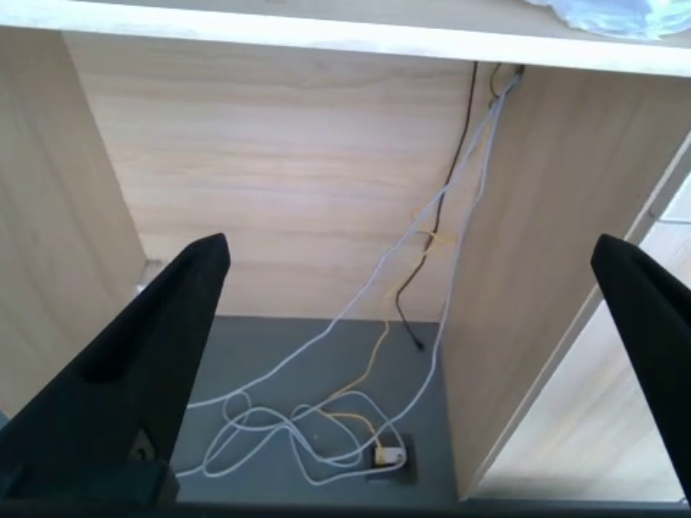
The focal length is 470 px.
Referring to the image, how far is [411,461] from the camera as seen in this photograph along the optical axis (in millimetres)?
1051

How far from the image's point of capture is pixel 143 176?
0.972m

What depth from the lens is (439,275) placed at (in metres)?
1.145

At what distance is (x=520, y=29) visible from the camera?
281 millimetres

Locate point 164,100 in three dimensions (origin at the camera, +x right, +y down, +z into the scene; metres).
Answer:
(-0.309, -0.274, 0.860)

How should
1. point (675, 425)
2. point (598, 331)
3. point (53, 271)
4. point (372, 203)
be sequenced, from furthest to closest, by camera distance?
1. point (372, 203)
2. point (53, 271)
3. point (598, 331)
4. point (675, 425)

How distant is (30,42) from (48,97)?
0.249 ft

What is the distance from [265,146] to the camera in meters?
0.919

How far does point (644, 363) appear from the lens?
0.104 metres

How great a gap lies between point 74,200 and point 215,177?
0.808ft

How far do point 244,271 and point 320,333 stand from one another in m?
0.258

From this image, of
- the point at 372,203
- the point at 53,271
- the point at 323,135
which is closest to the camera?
the point at 53,271

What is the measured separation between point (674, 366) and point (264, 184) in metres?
0.932

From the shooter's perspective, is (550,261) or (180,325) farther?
(550,261)

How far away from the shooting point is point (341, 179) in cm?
96.6

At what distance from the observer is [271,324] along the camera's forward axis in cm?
127.2

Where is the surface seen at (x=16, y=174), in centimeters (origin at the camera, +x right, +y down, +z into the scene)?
(-45.6, -11.7, 70.6)

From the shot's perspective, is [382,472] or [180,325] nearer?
[180,325]

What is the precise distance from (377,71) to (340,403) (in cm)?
73.9

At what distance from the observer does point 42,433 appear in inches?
2.92

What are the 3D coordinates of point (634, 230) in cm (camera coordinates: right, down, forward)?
(27.3, -2.6, 43.2)

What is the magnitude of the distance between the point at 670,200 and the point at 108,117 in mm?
875

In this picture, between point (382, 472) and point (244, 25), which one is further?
point (382, 472)
